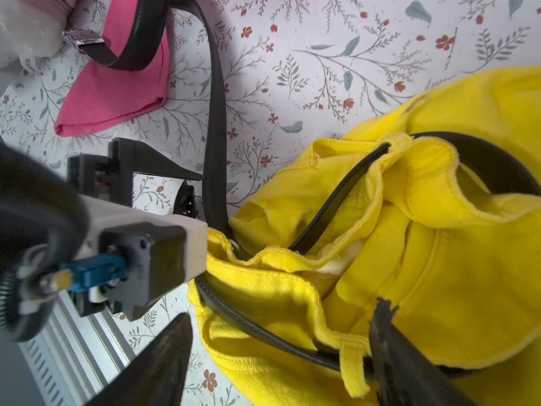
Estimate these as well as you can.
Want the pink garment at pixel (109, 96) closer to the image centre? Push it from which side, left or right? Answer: left
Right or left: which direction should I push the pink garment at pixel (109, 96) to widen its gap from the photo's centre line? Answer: left
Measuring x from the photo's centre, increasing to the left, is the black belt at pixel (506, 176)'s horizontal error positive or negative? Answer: negative
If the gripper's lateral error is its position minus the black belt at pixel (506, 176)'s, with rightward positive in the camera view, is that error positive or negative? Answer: negative
